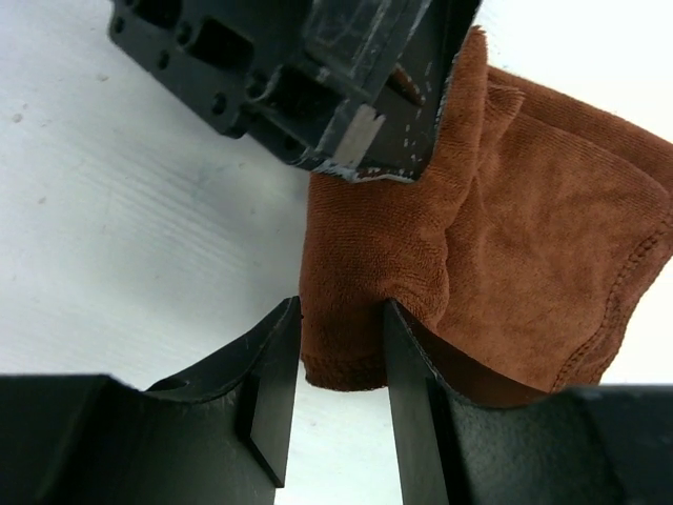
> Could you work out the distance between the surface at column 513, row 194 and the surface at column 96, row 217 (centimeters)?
Approximately 18.1 cm
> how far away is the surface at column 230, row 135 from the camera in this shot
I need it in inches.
Approximately 2.7 in
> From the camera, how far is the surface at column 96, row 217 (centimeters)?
Approximately 17.4 cm
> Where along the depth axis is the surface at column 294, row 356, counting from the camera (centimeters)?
Approximately 12.9 cm
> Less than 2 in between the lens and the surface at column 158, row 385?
No
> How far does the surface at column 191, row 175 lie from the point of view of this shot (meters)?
Approximately 0.174 m
